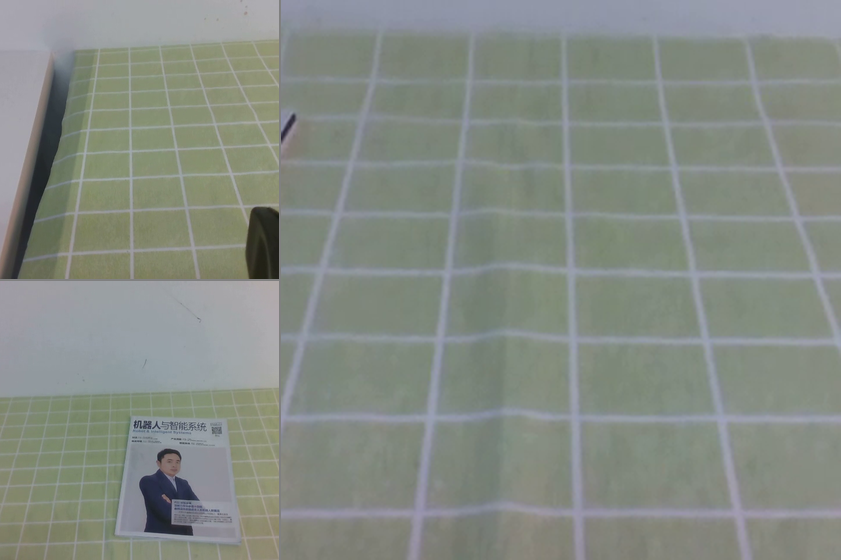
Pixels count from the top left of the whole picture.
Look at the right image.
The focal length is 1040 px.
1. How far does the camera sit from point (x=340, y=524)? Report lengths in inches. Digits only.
12.2
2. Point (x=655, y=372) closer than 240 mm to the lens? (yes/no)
no
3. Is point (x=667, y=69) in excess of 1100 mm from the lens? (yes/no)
no
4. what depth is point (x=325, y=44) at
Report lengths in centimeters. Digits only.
56.1
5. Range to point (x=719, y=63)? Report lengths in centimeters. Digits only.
55.8
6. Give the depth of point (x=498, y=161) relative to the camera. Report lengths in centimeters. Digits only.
47.7
